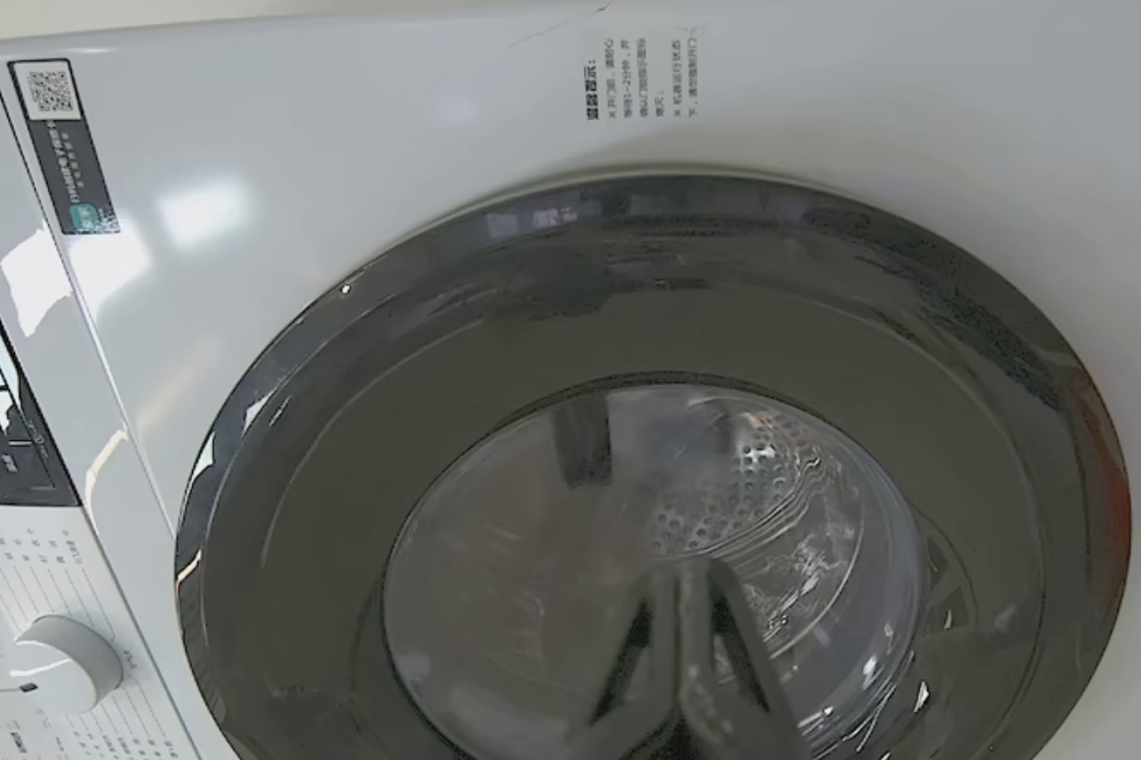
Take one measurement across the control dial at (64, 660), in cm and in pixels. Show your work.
Real span ≈ 5.2 cm
Edge pixels: (24, 629), (107, 694)
Span in the image = √((107 - 24)² + (694 - 629)²) = 105 px
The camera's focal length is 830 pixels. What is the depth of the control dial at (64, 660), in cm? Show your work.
Depth = focal length · real span / span in the image = 830 · 5.2 / 105 = 41.1 cm
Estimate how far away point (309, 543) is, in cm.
36.2
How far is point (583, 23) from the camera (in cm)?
29.2
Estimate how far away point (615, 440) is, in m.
0.404
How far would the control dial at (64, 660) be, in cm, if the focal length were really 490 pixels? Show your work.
Depth = focal length · real span / span in the image = 490 · 5.2 / 105 = 24.3 cm
